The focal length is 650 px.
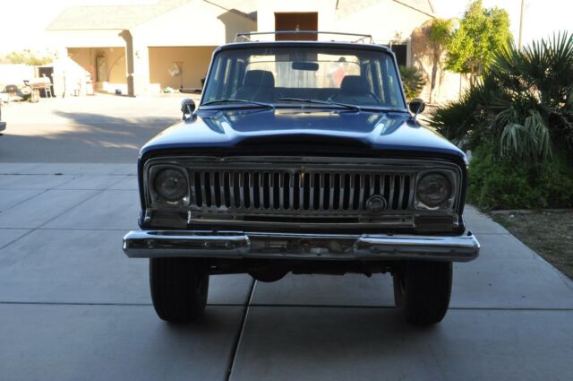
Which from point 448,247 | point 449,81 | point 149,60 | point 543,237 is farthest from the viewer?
point 149,60

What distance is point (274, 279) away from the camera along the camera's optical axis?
173 inches

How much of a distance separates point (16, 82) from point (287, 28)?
1465 cm

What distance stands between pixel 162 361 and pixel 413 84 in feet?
76.3

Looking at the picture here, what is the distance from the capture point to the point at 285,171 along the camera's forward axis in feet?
12.0

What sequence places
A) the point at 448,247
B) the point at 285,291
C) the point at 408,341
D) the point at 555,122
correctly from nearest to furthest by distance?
1. the point at 448,247
2. the point at 408,341
3. the point at 285,291
4. the point at 555,122

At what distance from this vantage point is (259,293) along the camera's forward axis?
17.0 ft

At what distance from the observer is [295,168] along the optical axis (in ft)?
12.0

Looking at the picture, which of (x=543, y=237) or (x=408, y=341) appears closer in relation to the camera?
(x=408, y=341)

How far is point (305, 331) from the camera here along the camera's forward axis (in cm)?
442

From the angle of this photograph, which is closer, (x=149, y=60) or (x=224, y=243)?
(x=224, y=243)

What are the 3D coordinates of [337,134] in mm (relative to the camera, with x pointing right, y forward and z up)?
(285, 3668, 312)

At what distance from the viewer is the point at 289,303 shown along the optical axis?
4.94m

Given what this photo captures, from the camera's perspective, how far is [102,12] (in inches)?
1610

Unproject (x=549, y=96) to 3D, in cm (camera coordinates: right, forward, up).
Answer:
(326, 809, 117)

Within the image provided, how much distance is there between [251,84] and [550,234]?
3697 millimetres

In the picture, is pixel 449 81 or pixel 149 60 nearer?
pixel 449 81

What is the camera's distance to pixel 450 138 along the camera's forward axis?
8.93 meters

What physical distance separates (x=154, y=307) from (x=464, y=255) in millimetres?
2061

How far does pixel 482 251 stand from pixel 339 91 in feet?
7.44

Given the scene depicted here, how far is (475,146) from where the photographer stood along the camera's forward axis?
8.79 meters

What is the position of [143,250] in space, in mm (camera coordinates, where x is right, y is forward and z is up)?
(-781, 3564, -328)

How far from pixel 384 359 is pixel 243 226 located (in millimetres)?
1214
